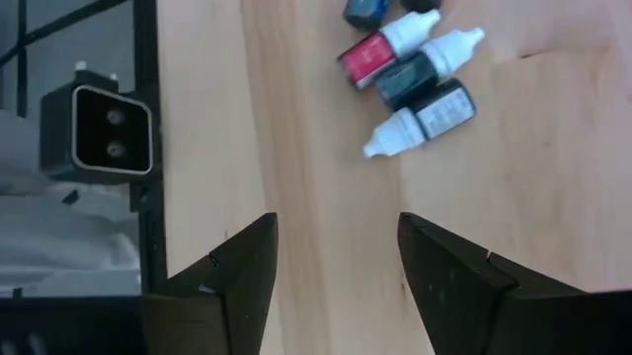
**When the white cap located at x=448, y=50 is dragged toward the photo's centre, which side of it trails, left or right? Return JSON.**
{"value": "right"}

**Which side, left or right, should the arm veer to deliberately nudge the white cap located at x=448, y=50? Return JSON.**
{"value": "right"}

